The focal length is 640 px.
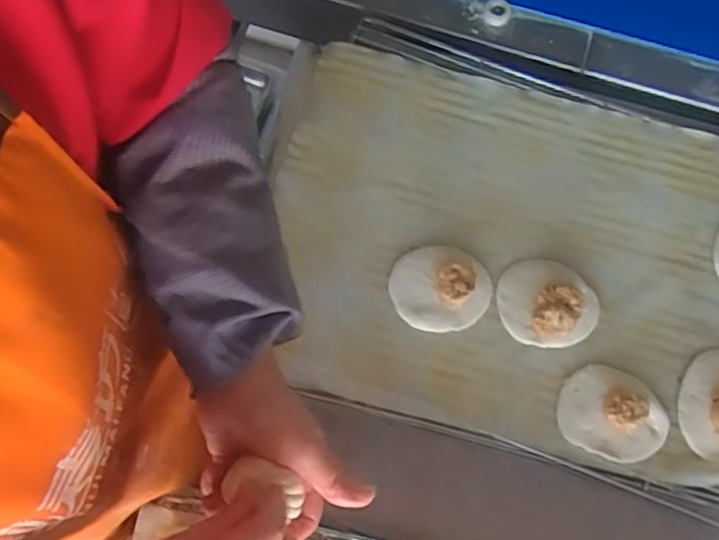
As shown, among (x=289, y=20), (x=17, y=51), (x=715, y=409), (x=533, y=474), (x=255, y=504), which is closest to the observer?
(x=17, y=51)

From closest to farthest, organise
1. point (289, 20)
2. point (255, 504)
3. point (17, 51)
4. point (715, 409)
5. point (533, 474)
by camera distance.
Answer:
point (17, 51), point (255, 504), point (715, 409), point (533, 474), point (289, 20)

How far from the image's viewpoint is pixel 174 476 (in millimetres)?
528

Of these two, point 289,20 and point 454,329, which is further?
point 289,20

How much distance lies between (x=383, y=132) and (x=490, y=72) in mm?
146

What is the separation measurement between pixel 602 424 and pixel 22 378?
1.731ft

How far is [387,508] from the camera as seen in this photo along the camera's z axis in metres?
0.701

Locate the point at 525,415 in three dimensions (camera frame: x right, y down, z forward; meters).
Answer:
(0.166, 0.146, 0.640)

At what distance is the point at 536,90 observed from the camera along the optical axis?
0.738 meters

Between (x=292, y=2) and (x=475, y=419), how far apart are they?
555 millimetres

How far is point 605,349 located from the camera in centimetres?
65.4

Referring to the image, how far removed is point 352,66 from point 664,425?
0.508 m

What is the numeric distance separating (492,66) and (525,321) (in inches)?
12.05

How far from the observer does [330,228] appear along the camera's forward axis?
0.684 metres

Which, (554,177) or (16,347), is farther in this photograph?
(554,177)

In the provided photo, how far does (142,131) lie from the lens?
0.405 m

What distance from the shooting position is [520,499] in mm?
698

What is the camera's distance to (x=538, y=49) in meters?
0.749

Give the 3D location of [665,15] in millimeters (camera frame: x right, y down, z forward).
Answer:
(488, -406, 1022)

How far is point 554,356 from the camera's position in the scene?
0.654m

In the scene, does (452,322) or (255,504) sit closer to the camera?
(255,504)

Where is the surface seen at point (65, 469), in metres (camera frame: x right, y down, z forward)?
(-0.150, 0.102, 0.327)

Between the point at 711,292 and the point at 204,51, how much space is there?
1.858ft
